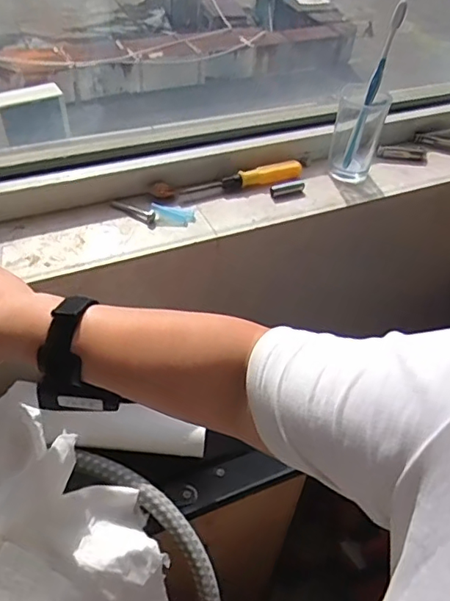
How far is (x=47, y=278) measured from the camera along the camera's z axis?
20.36 inches

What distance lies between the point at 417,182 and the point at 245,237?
24.9 cm

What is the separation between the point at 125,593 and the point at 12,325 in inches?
10.89

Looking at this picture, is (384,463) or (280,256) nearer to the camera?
(384,463)

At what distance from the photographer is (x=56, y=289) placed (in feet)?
1.713

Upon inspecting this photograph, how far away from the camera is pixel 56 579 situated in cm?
45.9

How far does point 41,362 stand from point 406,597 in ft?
0.979

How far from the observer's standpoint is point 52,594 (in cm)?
45.3

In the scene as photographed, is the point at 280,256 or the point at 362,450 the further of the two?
the point at 280,256

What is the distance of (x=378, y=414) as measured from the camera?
0.868 ft

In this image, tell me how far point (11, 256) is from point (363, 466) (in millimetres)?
404

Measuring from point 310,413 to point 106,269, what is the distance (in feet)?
1.003

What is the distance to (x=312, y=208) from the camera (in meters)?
0.630

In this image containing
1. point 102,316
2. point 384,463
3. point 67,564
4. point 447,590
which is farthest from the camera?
point 67,564

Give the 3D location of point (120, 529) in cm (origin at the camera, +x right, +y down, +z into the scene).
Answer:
(-10.3, 22.5, 52.5)

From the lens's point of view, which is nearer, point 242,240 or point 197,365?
point 197,365

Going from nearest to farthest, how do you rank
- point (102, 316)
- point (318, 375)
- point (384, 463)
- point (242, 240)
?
point (384, 463), point (318, 375), point (102, 316), point (242, 240)

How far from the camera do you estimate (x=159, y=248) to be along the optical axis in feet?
1.849

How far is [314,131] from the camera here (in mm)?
680

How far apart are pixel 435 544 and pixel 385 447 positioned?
5.0 cm

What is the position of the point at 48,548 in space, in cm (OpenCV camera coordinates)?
(-16.0, 22.4, 48.3)

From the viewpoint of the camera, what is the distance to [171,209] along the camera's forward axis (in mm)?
596

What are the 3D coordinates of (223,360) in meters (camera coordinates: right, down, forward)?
(-0.001, 0.041, 0.370)
